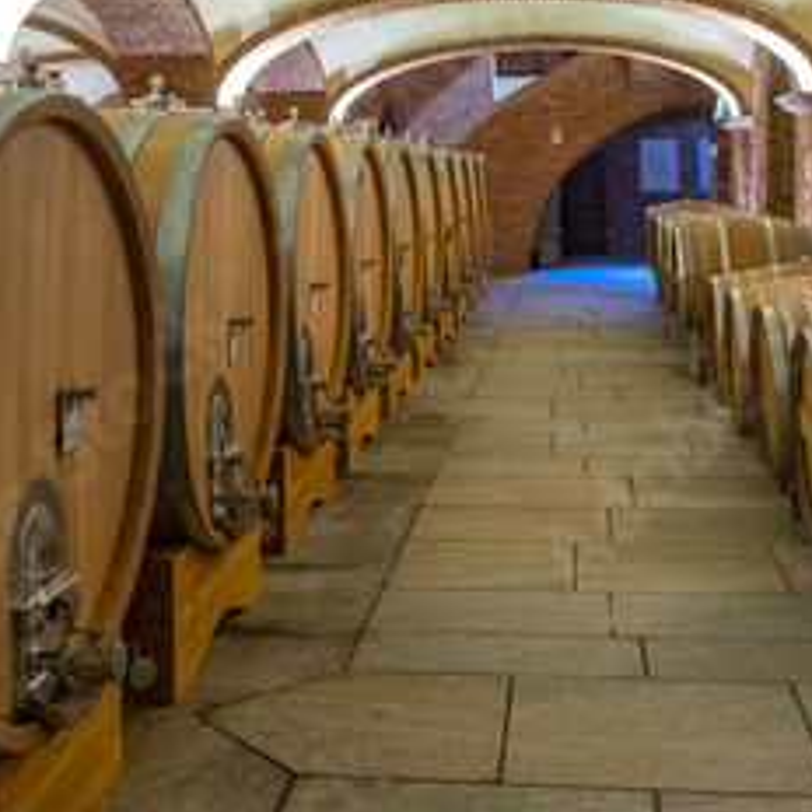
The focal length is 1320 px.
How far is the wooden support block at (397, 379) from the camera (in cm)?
722.7
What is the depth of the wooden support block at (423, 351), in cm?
870.3
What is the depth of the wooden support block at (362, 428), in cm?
584.8
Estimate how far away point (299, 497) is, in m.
4.441
